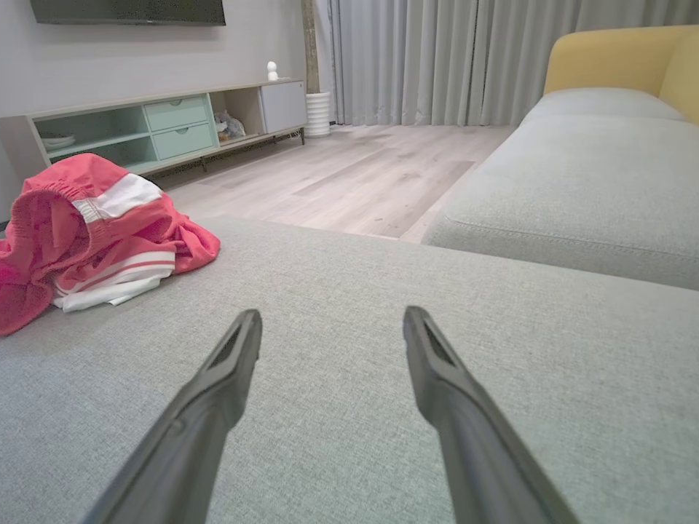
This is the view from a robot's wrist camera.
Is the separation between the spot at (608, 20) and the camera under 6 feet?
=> no
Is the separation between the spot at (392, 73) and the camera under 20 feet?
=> yes
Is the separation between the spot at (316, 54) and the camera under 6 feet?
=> no
